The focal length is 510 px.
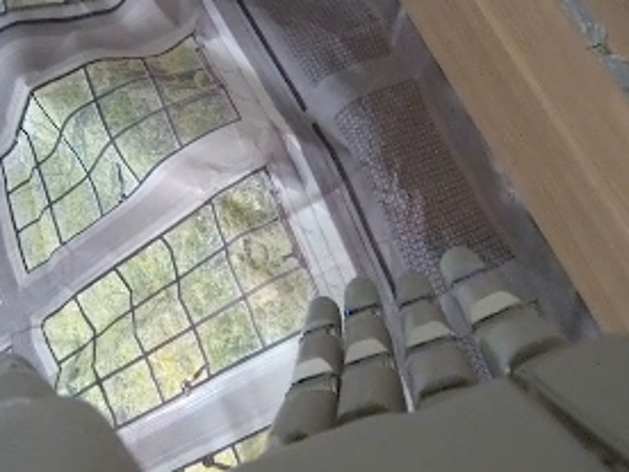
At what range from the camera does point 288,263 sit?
0.514m

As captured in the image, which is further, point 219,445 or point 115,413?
point 115,413

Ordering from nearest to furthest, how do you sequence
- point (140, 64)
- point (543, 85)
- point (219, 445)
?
1. point (543, 85)
2. point (219, 445)
3. point (140, 64)

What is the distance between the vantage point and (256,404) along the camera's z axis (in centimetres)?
50.1

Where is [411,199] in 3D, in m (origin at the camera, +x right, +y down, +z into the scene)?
(0.094, -0.031, 0.518)

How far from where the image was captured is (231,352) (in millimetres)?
514

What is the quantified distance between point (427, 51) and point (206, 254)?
323mm

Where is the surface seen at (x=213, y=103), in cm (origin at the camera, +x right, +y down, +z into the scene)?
(-11.6, -13.4, 58.4)

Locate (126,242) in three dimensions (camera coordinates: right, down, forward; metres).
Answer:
(-0.220, 0.009, 0.580)

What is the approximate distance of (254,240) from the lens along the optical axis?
0.524m

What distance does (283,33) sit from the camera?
61.3 centimetres

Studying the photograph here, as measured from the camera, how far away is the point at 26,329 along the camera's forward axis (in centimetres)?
62.9

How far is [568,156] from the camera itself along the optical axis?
38.4cm

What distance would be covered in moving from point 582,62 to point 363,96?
271 mm

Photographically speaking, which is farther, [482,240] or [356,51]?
[356,51]

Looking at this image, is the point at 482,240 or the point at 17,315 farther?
the point at 17,315

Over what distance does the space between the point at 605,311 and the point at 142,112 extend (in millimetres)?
504

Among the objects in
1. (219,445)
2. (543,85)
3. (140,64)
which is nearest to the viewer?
(543,85)

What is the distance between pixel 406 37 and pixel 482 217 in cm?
21.2

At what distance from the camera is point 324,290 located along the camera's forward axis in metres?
0.504

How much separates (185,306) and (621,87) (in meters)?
0.417

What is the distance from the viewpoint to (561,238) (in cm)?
47.8

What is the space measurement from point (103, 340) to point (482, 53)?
0.478 metres
